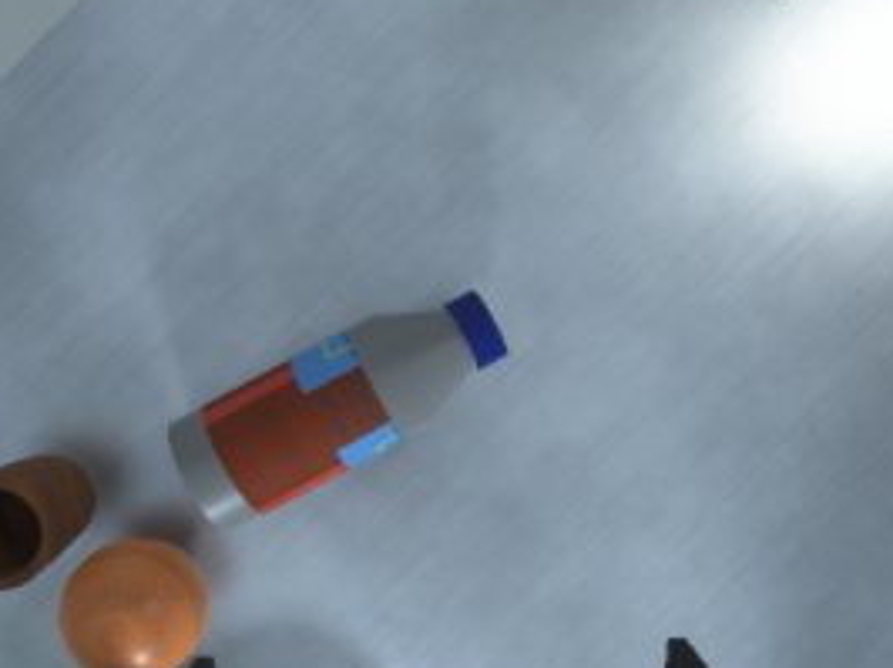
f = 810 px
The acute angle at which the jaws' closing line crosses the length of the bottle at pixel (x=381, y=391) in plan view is 26°.
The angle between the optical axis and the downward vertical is 6°.
